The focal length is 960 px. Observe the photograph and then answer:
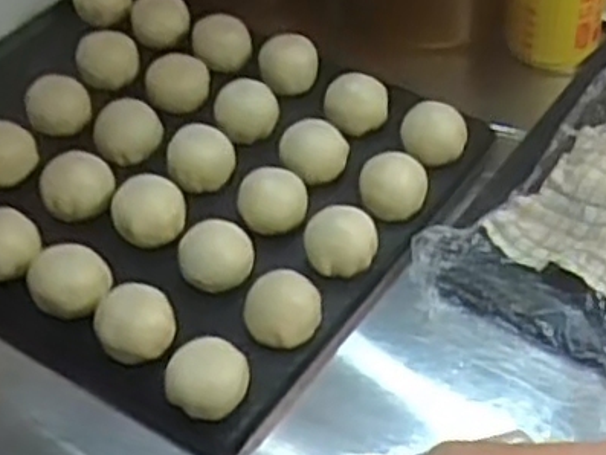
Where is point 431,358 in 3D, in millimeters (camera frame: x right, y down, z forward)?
(86, 88, 644)

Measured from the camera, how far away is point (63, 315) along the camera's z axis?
69.7 centimetres

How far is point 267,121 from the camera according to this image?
0.82 m

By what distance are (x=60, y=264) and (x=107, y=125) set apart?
0.536ft

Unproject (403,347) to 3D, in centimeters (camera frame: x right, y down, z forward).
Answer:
(6.9, 8.1, 65.3)

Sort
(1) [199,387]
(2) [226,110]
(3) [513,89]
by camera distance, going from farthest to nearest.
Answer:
(3) [513,89], (2) [226,110], (1) [199,387]

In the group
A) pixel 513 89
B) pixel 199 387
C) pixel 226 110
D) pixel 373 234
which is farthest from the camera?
pixel 513 89

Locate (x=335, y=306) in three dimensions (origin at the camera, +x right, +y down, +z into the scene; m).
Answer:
(0.024, 0.056, 0.696)

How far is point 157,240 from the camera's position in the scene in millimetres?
738

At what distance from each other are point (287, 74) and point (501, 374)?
36.2 centimetres

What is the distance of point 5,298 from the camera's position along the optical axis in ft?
2.36

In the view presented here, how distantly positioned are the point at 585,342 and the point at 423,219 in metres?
0.17

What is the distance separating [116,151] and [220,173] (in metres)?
0.10

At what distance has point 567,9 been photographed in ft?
2.64

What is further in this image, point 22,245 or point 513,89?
point 513,89

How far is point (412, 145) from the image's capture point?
77.8 centimetres

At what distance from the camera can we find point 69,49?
2.859ft

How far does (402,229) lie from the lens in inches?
28.35

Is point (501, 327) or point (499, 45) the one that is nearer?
point (501, 327)

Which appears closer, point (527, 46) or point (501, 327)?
point (501, 327)

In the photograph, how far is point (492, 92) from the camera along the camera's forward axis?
0.94m

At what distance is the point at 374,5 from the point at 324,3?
66 mm

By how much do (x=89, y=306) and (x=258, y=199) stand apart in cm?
14.1
